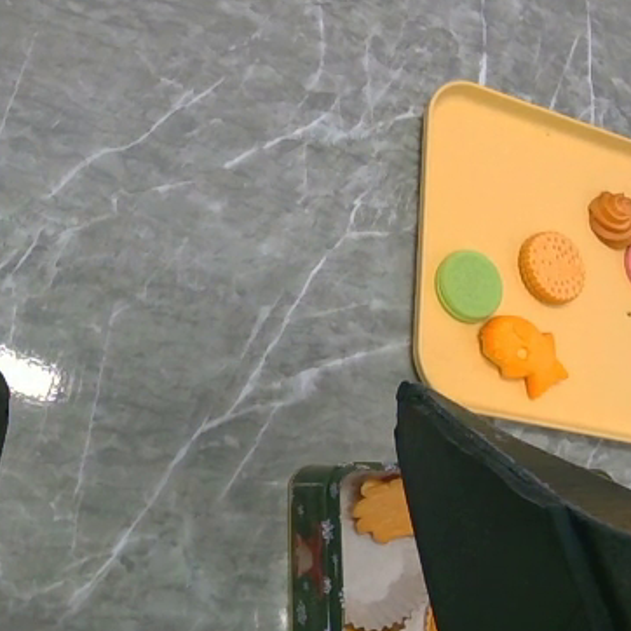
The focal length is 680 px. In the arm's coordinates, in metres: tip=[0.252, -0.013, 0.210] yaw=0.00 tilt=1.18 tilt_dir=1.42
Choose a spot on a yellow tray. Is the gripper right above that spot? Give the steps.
Yellow tray: pixel (513, 169)
Where the gripper would land: (74, 454)
Offset right in the picture ≈ 0.280 m
Offset up in the picture ≈ 0.200 m
Picture right, in the arm's axes = (cos(yaw), sin(yaw)) = (cos(0.00), sin(0.00)) = (1.000, 0.000)
Picture up, in the arm's axes = (-sin(yaw), cos(yaw)) = (0.000, 1.000)
Move = offset right × picture right + offset up × picture up = 0.280 × (1.000, 0.000) + 0.200 × (0.000, 1.000) = (0.280, 0.200) m
Goal = tip + move = (0.252, -0.013) + (0.280, 0.200) = (0.532, 0.187) m
Length of the move = √(0.280² + 0.200²) = 0.344 m
Lined up (within 0.02 m)? 0.344 ≥ 0.02, so no
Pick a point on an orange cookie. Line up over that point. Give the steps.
Orange cookie: pixel (551, 265)
Where the gripper would land: (74, 454)
Offset right in the picture ≈ 0.293 m
Offset up in the picture ≈ 0.129 m
Picture right, in the arm's axes = (cos(yaw), sin(yaw)) = (cos(0.00), sin(0.00)) = (1.000, 0.000)
Picture up, in the arm's axes = (-sin(yaw), cos(yaw)) = (0.000, 1.000)
Move = offset right × picture right + offset up × picture up = 0.293 × (1.000, 0.000) + 0.129 × (0.000, 1.000) = (0.293, 0.129) m
Goal = tip + move = (0.252, -0.013) + (0.293, 0.129) = (0.545, 0.116) m
Length of the move = √(0.293² + 0.129²) = 0.320 m
Lined up already (within 0.02 m)? 0.320 ≥ 0.02, so no
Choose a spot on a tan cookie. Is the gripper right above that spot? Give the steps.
Tan cookie: pixel (380, 513)
Where the gripper would land: (74, 454)
Offset right in the picture ≈ 0.156 m
Offset up in the picture ≈ -0.026 m
Picture right, in the arm's axes = (cos(yaw), sin(yaw)) = (cos(0.00), sin(0.00)) = (1.000, 0.000)
Picture up, in the arm's axes = (-sin(yaw), cos(yaw)) = (0.000, 1.000)
Move = offset right × picture right + offset up × picture up = 0.156 × (1.000, 0.000) + (-0.026) × (0.000, 1.000) = (0.156, -0.026) m
Goal = tip + move = (0.252, -0.013) + (0.156, -0.026) = (0.408, -0.039) m
Length of the move = √(0.156² + (-0.026)²) = 0.158 m
Lined up (within 0.02 m)? 0.158 ≥ 0.02, so no
